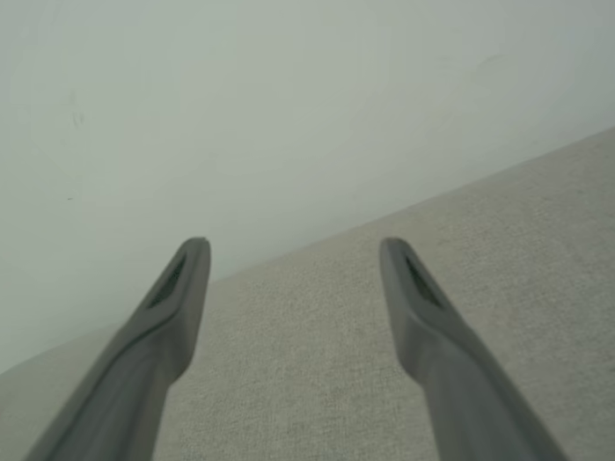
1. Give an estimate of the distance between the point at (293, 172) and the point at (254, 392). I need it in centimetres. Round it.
I get 37 cm.
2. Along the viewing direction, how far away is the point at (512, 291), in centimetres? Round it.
Depth: 29 cm.
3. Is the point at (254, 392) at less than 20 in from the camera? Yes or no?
yes
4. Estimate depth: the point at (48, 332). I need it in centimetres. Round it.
Roughly 83 cm.
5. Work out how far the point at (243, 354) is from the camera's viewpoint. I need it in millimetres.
Roughly 364 mm.
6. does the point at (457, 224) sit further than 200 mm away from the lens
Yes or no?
yes
